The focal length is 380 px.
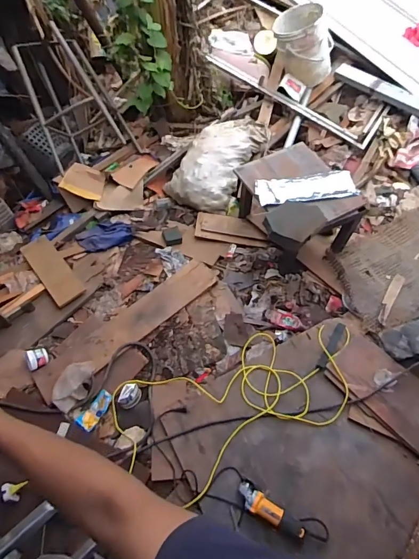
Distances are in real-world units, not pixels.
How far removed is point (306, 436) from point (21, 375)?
1.284m

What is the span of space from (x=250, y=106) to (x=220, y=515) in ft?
7.636

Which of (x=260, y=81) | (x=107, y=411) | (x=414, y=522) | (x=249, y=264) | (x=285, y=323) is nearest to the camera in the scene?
(x=414, y=522)

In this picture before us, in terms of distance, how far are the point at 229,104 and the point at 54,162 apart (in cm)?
116.8

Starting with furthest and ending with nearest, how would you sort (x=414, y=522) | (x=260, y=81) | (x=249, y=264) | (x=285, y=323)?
(x=260, y=81)
(x=249, y=264)
(x=285, y=323)
(x=414, y=522)

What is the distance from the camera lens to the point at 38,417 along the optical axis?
164.5cm

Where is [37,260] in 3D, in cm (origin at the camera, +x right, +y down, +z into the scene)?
(-94.1, -10.6, 206.1)

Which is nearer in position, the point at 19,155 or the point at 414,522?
the point at 414,522

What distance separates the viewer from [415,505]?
136.6 centimetres

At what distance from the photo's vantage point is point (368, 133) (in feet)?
7.789

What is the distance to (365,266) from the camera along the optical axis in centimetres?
198.2

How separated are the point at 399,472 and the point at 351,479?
190mm

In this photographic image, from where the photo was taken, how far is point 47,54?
2.184 m

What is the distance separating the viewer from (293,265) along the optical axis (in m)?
2.000

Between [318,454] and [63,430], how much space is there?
3.395ft

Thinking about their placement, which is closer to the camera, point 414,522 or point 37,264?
point 414,522

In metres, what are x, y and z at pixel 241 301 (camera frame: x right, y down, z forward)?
(0.161, 0.108, 1.884)

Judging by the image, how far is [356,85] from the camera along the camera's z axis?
8.204ft

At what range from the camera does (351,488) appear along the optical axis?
55.72 inches

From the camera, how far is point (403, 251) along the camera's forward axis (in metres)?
2.052

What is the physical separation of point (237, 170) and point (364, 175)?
962mm

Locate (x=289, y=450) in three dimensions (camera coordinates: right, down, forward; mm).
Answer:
(314, 671, 1479)

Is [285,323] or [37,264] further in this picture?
[37,264]
